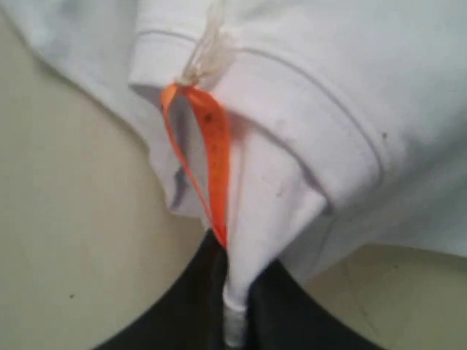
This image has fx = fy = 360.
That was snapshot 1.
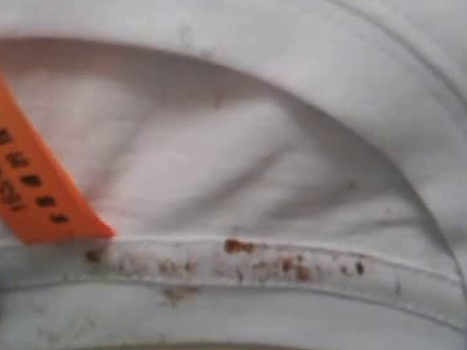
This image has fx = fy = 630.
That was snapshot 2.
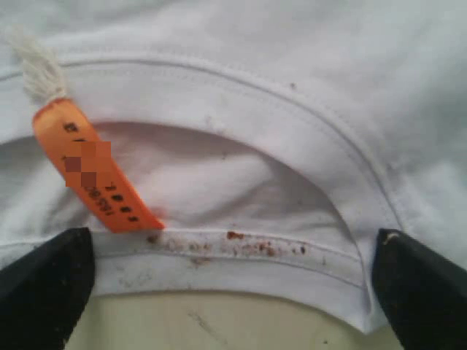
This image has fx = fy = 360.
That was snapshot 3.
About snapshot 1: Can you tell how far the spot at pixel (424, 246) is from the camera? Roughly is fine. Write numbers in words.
twenty-two centimetres
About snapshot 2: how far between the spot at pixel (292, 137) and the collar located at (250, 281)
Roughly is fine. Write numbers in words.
three centimetres
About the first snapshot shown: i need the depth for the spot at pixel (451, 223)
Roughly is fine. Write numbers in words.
twenty-one centimetres
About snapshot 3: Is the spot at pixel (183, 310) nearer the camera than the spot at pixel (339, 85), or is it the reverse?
the spot at pixel (339, 85)
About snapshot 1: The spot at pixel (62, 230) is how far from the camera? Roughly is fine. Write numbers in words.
thirty-one centimetres
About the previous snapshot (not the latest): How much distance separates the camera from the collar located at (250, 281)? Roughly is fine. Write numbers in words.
thirteen centimetres
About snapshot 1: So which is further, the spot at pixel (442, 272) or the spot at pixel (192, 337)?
the spot at pixel (442, 272)
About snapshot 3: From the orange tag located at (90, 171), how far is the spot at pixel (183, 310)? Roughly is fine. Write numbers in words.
six centimetres
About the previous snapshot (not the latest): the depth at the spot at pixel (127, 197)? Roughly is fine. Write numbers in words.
twelve centimetres
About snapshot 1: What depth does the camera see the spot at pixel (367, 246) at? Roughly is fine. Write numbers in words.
twenty-three centimetres
